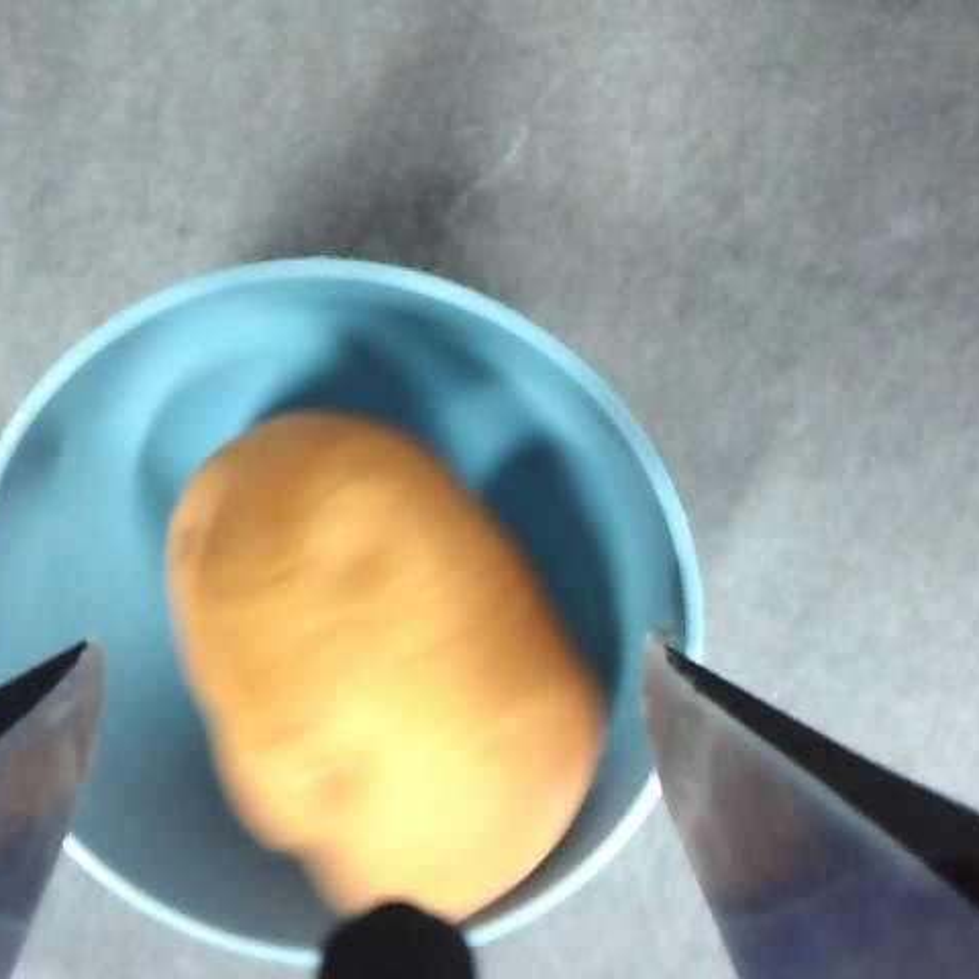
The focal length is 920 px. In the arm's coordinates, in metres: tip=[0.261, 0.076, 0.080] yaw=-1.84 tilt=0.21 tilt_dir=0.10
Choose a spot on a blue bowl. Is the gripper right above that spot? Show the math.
Blue bowl: at (231, 347)
Going straight down, the gripper lands at: (392, 626)
Error right in the image ≈ -0.032 m
Error up in the image ≈ 0.044 m
Image right, in the arm's axes = (cos(yaw), sin(yaw)) = (cos(-1.84), sin(-1.84)) = (-0.266, -0.964)
Image up, in the arm's axes = (-sin(yaw), cos(yaw)) = (0.964, -0.266)
Move = error right · image right + error up · image up = -0.032 · (-0.266, -0.964) + 0.044 · (0.964, -0.266) = (0.051, 0.019) m
New position = tip + move = (0.261, 0.076) + (0.051, 0.019) = (0.312, 0.095) m
Distance to move = √(0.051² + 0.019²) = 0.054 m
Lined up (within 0.02 m)? 0.054 ≥ 0.02, so no
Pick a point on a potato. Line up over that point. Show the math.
Potato: at (402, 708)
Going straight down, the gripper lands at: (392, 626)
Error right in the image ≈ 0.002 m
Error up in the image ≈ -0.014 m
Image right, in the arm's axes = (cos(yaw), sin(yaw)) = (cos(-1.84), sin(-1.84)) = (-0.266, -0.964)
Image up, in the arm's axes = (-sin(yaw), cos(yaw)) = (0.964, -0.266)
Move = error right · image right + error up · image up = 0.002 · (-0.266, -0.964) + (-0.014) · (0.964, -0.266) = (-0.014, 0.002) m
New position = tip + move = (0.261, 0.076) + (-0.014, 0.002) = (0.247, 0.078) m
Distance to move = √((-0.014)² + 0.002²) = 0.014 m
Lined up before the move (within 0.02 m)? 0.014 < 0.02, so yes
